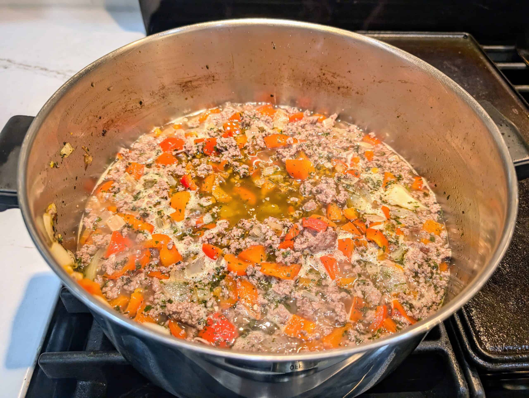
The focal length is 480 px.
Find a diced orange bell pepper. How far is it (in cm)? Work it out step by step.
Location: (248, 297)
Opposite edges: (240, 278), (259, 319)
Span in pixels = √((259 − 240)² + (319 − 278)²) = 45 px
Physical span ≈ 2.7 cm
Distance from the camera = focal length × physical span / span in pixels = 480 × 2.7 / 45 = 28.8 cm
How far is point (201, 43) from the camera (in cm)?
36.5
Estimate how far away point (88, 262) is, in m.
0.30
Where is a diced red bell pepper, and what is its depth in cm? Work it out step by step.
Location: (219, 331)
Opposite edges: (206, 324), (235, 339)
Span in pixels = √((235 − 206)² + (339 − 324)²) = 33 px
Physical span ≈ 1.9 cm
Distance from the camera = focal length × physical span / span in pixels = 480 × 1.9 / 33 = 27.6 cm
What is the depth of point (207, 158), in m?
0.37
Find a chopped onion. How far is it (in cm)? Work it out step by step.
Location: (402, 198)
Opposite edges: (386, 190), (423, 209)
Span in pixels = √((423 − 386)² + (209 − 190)²) = 42 px
Physical span ≈ 3.0 cm
Distance from the camera = focal length × physical span / span in pixels = 480 × 3.0 / 42 = 34.3 cm
